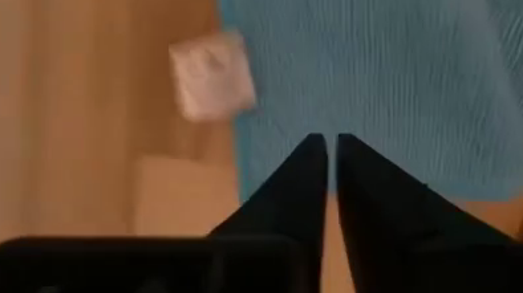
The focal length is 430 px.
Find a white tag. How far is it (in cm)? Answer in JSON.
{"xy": [213, 80], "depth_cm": 12.7}
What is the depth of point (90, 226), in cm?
13.9
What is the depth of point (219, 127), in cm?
13.3
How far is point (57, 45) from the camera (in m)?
0.122
